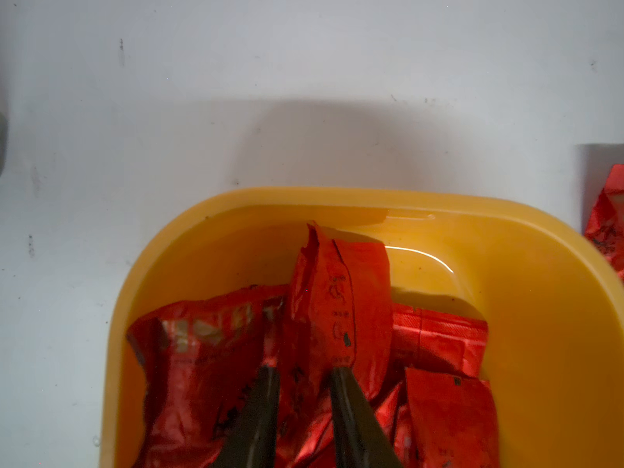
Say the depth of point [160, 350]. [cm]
8.2
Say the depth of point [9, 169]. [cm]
14.7
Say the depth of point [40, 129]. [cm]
14.7
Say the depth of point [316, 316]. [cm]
9.1
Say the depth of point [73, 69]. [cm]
14.7
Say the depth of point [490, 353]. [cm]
12.8
